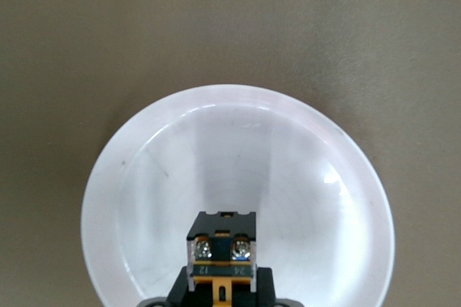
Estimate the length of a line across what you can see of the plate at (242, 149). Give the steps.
True size ~ 18.1 cm
Edges: (84, 198), (389, 208)
Size in the image = sqrt((389 - 84)**2 + (208 - 198)**2) = 305 px
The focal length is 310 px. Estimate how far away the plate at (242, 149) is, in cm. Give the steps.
Distance = focal length * true size / size in the image = 310 * 18.1 / 305 = 18.4 cm
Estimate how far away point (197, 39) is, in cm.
18.0
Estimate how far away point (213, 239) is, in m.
0.125
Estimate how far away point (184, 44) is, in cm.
18.1
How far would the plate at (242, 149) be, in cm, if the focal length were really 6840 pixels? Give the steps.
Distance = focal length * true size / size in the image = 6840 * 18.1 / 305 = 405.9 cm
